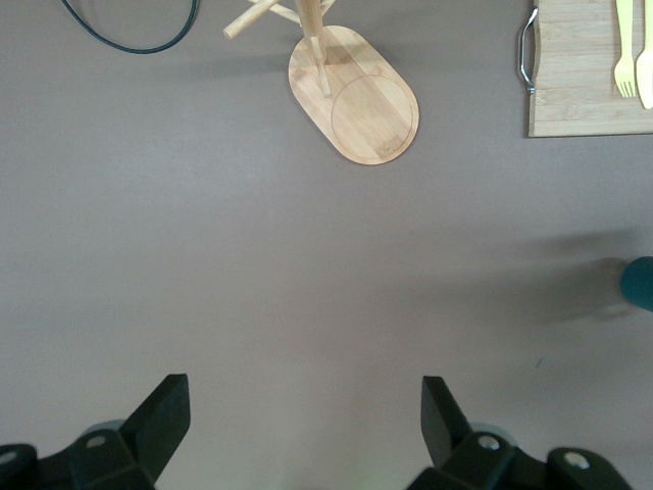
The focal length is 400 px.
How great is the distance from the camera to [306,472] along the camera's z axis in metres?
0.687

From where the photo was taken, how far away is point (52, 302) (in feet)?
2.135

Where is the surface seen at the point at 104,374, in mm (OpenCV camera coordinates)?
(-383, 212, 668)

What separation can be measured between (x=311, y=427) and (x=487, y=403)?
0.298 m

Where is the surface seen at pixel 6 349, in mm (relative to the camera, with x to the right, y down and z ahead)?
(-548, 170, 665)

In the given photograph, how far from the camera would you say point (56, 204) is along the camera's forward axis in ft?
2.053

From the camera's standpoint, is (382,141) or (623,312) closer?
(382,141)

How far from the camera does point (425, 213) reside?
2.015ft

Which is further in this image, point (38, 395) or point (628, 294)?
point (38, 395)

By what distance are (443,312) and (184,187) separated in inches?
17.99

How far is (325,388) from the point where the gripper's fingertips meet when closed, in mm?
526

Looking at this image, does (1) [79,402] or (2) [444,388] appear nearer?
(2) [444,388]

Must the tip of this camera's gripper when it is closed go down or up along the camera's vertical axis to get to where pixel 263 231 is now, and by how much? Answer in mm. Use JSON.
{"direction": "up", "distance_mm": 91}

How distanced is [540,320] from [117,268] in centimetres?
68.9

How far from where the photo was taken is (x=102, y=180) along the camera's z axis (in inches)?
24.35

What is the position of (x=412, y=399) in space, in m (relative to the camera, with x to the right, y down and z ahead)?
(0.139, 0.252, 0.661)

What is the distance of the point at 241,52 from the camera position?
1.921 ft

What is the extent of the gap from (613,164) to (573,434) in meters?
0.447

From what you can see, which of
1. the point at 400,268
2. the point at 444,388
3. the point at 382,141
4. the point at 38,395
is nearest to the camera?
the point at 444,388

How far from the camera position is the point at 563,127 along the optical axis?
0.574m

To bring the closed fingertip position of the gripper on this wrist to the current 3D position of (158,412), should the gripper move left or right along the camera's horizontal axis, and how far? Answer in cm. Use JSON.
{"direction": "left", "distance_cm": 4.4}

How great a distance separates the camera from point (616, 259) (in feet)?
2.025

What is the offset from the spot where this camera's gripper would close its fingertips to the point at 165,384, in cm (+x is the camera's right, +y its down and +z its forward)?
(-4.8, -1.4, -2.3)

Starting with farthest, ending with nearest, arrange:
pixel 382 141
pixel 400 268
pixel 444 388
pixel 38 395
pixel 38 395 > pixel 400 268 > pixel 382 141 > pixel 444 388

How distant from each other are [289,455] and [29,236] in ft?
1.855

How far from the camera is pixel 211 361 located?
660mm

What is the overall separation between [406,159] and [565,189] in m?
0.249
